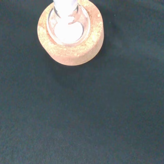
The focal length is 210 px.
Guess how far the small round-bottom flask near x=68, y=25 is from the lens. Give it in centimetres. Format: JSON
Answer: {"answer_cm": 22.9}
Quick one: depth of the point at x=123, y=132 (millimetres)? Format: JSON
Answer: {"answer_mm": 239}
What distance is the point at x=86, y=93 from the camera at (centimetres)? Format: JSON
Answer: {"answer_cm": 25.5}
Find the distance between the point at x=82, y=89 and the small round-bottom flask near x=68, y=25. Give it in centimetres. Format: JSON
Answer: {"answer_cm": 7.8}
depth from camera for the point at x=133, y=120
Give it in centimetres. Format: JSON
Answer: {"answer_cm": 24.1}
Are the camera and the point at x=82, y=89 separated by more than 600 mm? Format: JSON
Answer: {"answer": false}
